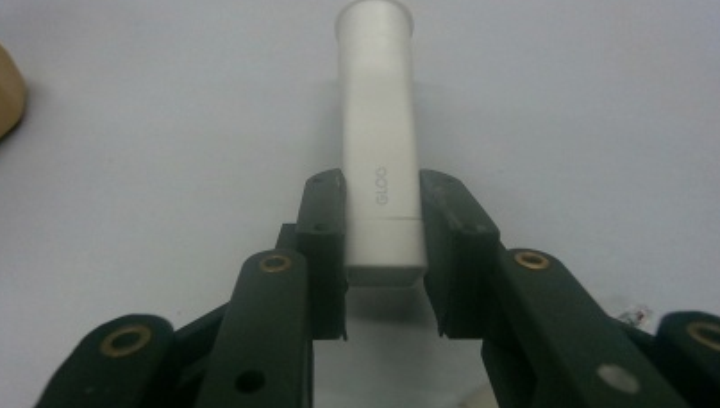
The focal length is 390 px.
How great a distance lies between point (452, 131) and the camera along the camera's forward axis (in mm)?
137

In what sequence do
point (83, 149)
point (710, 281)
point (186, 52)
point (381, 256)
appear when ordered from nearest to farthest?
point (381, 256)
point (710, 281)
point (83, 149)
point (186, 52)

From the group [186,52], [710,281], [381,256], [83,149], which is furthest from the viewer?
[186,52]

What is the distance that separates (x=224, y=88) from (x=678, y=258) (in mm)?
162

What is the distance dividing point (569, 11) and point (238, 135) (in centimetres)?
14.6

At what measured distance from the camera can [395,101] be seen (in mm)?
96

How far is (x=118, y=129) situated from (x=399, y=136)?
11.3 cm

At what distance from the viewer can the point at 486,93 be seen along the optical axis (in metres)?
0.145

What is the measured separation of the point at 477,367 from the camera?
3.92 inches

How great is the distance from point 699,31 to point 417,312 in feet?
0.530

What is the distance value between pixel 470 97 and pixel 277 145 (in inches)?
2.87

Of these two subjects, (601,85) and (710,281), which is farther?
(601,85)

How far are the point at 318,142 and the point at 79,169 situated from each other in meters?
0.086

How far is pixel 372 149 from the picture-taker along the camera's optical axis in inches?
3.57

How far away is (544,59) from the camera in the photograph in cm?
15.2

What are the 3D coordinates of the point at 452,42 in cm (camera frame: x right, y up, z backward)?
(3.8, 6.6, -15.9)

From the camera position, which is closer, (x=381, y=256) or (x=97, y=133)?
(x=381, y=256)

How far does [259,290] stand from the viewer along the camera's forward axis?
0.063 m

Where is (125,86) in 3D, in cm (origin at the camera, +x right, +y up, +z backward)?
(-9.4, 4.7, -15.4)

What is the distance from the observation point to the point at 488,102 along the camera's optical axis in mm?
143

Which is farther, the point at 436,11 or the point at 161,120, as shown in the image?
the point at 436,11

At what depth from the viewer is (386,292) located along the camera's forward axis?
11.0 cm

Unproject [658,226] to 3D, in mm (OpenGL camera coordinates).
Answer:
(89, -7, -117)
